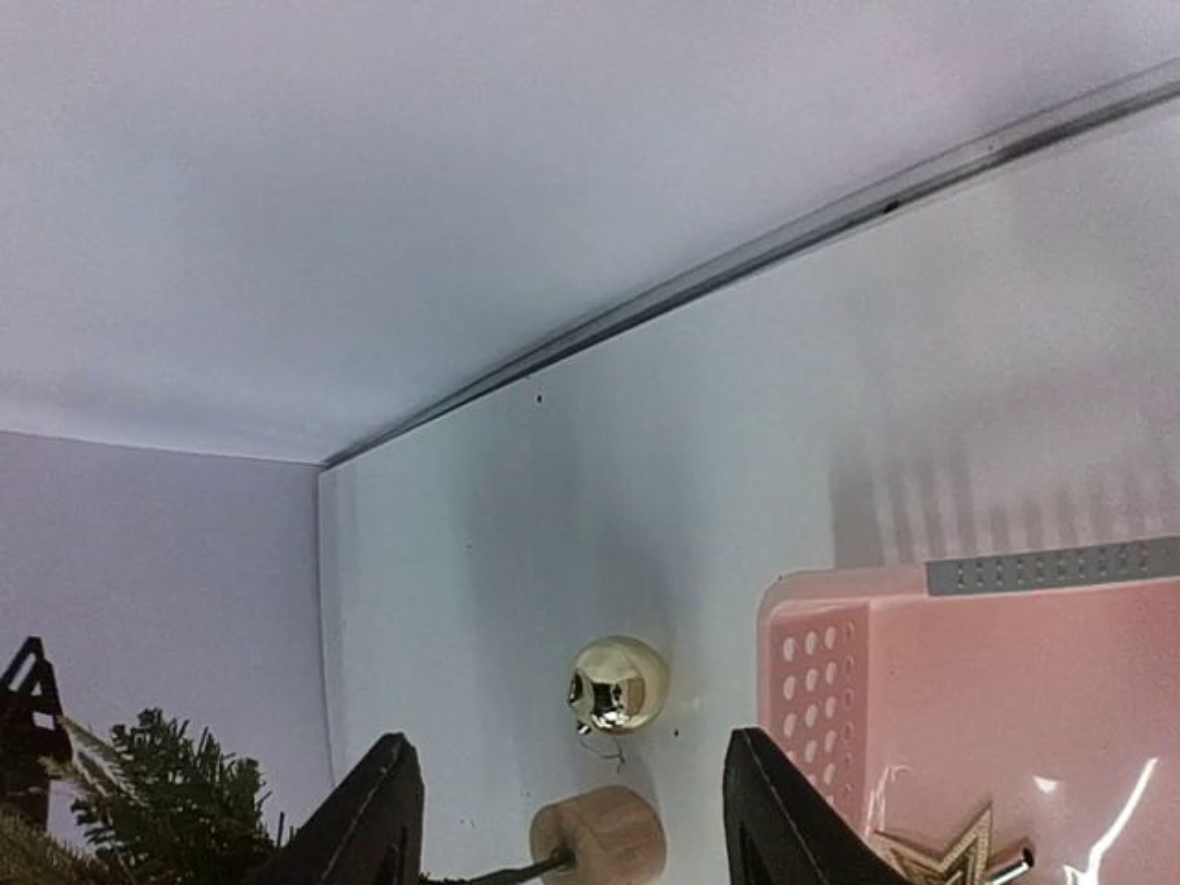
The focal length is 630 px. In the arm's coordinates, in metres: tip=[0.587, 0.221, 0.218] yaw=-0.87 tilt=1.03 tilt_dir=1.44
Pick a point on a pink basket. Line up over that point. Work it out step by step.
Pink basket: at (932, 692)
Spot straight below the gripper: (943, 634)
Error right in the image ≈ -0.006 m
Error up in the image ≈ -0.026 m
Image right, in the arm's axes = (cos(yaw), sin(yaw)) = (cos(-0.87), sin(-0.87)) = (0.645, -0.764)
Image up, in the arm's axes = (-sin(yaw), cos(yaw)) = (0.764, 0.645)
Move = error right · image right + error up · image up = -0.006 · (0.645, -0.764) + (-0.026) · (0.764, 0.645) = (-0.024, -0.012) m
New position = tip + move = (0.587, 0.221) + (-0.024, -0.012) = (0.563, 0.209) m
Distance to move = √((-0.024)² + (-0.012)²) = 0.027 m
Lined up before the move (within 0.02 m)? 0.027 ≥ 0.02, so no
